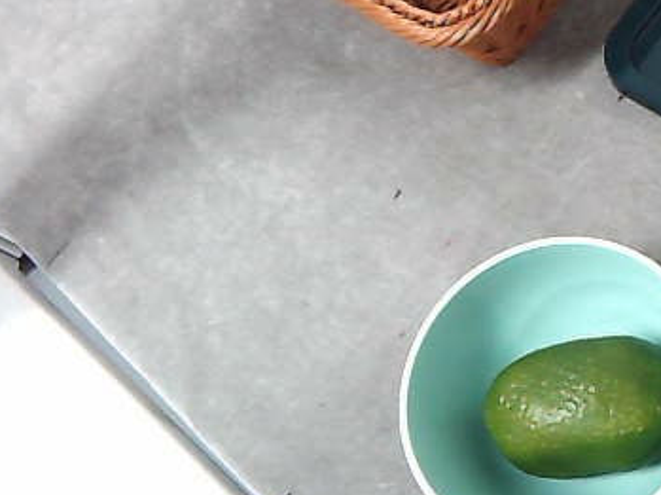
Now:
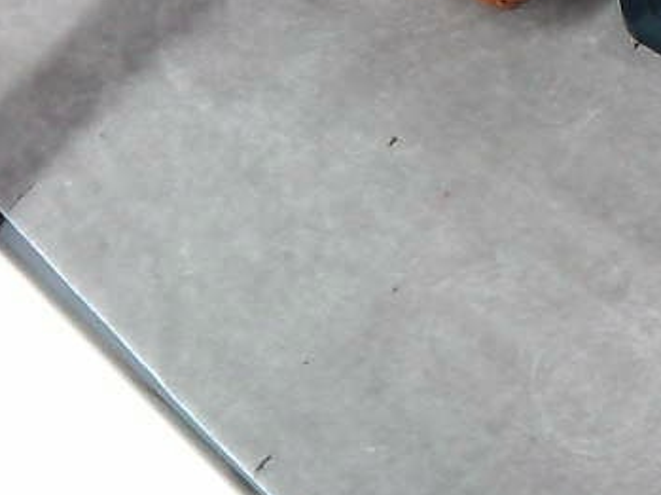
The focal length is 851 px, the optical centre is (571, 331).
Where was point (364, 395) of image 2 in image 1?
[375, 434]
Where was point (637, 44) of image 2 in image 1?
[621, 97]
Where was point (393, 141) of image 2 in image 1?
[397, 194]
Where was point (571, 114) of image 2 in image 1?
[560, 165]
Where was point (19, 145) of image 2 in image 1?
[56, 205]
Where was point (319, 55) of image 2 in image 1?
[328, 114]
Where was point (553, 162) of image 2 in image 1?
[545, 210]
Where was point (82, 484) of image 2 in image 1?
out of view
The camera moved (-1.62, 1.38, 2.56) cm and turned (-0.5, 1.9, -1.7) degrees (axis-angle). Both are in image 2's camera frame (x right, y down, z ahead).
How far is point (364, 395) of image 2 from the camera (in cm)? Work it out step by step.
Match in image 1: (375, 434)
Lens distortion: small
Corrected for the turn = (375, 434) rotated by (0.5, -1.9, 1.7) degrees = (342, 421)
Shift in y = 421 - 395 = 26 px
Pixels from centre = 421 - 331 = 90 px
Depth = (focal length * move down - pixels from centre * move ahead) / shift = (851 * 1.38 - 90 * 2.56) / 26 = (1174.38 - 230.4) / 26 = 943.98 / 26 = 36.3 cm
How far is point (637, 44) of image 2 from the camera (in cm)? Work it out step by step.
Match in image 1: (621, 97)
Lens distortion: small
Corrected for the turn = (621, 97) rotated by (0.5, -1.9, 1.7) degrees = (600, 91)
Shift in y = 91 - 44 = 47 px
Pixels from centre = 91 - 331 = -240 px
Depth = (focal length * move down - pixels from centre * move ahead) / shift = (851 * 1.38 - (-240) * 2.56) / 47 = (1174.38 - (-614.4)) / 47 = 1788.78 / 47 = 38.1 cm
